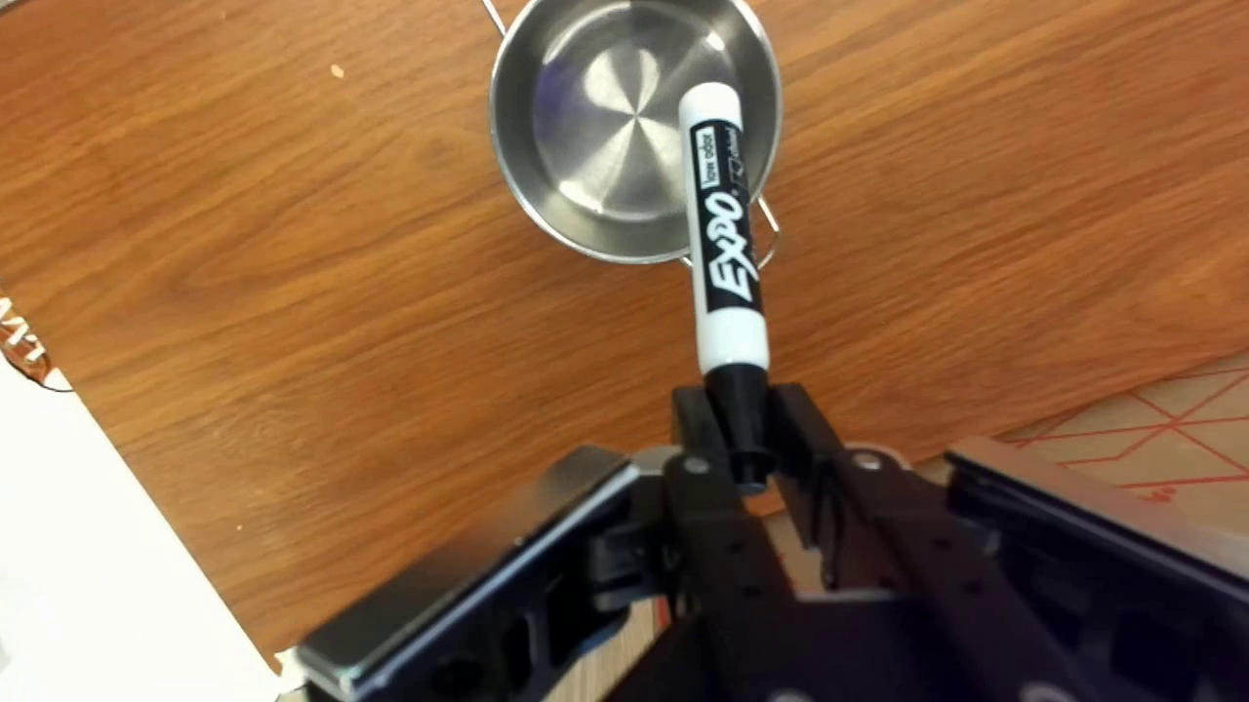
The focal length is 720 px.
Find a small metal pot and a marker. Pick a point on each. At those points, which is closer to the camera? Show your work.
Small metal pot: pixel (600, 61), depth ≈ 27.9 cm
Marker: pixel (730, 328), depth ≈ 16.6 cm
Compare the depths: 16.6 < 27.9
Answer: marker
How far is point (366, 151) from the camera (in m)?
0.309
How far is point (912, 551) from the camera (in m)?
0.095
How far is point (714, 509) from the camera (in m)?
0.107
